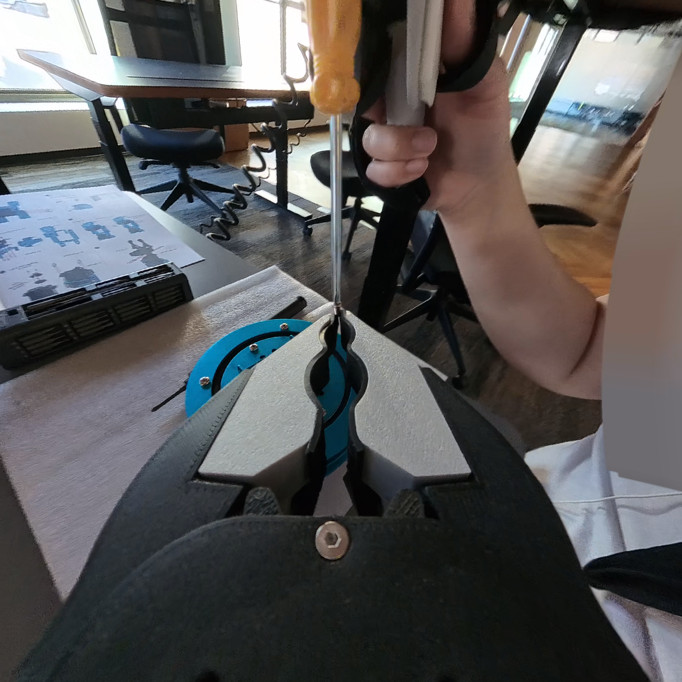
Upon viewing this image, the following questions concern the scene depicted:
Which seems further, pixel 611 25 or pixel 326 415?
pixel 611 25

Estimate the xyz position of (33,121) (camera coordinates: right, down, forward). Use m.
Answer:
(-2.283, -1.630, 2.127)

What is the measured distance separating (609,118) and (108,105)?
244.39 inches

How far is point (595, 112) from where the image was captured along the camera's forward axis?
426.3 cm

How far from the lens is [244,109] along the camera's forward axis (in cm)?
136.8

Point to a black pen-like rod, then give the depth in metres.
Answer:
[291, 304], 0.333 metres

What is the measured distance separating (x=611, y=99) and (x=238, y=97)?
5.761m

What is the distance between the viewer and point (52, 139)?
224.9cm

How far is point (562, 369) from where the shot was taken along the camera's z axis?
0.939 ft

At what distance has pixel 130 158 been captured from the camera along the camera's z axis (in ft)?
8.461

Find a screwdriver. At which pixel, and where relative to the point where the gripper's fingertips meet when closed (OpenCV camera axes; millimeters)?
[335,206], offset (-2, -42, -33)

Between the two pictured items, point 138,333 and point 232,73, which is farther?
point 232,73

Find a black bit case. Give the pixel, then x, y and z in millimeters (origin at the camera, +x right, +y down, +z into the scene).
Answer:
[92,306], at (-238, -33, 274)

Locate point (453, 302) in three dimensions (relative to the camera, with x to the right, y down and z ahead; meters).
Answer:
(0.512, -0.176, 1.298)

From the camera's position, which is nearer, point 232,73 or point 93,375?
point 93,375

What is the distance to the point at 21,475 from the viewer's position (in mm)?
199

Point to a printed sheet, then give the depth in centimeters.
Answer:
(74, 232), 39.9 centimeters

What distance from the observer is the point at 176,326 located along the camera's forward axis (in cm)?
31.1

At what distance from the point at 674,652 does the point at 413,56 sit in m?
0.299

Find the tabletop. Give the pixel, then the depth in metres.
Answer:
[206, 243], 0.445 metres

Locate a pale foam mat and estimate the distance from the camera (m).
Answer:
(96,413), 0.235 m

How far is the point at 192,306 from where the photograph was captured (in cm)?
33.4

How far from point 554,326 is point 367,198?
2.552 meters
